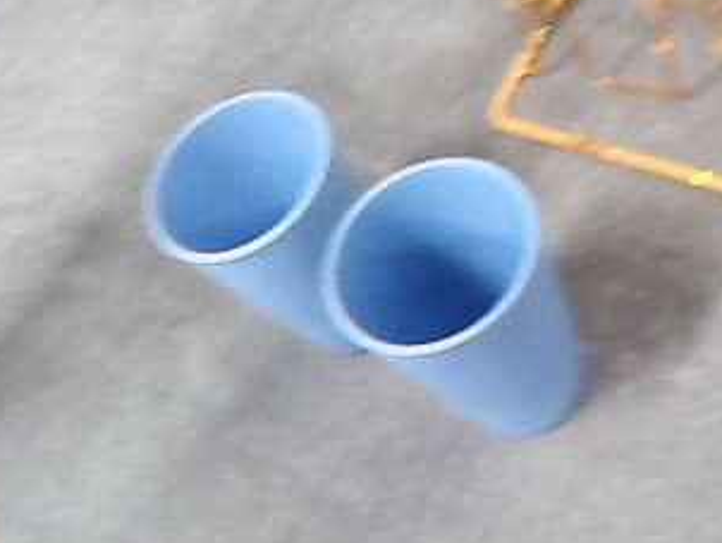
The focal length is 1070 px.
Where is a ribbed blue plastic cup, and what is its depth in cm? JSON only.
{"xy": [441, 278], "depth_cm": 45.2}
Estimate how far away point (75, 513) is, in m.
0.531
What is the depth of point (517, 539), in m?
0.450
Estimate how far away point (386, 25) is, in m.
0.602
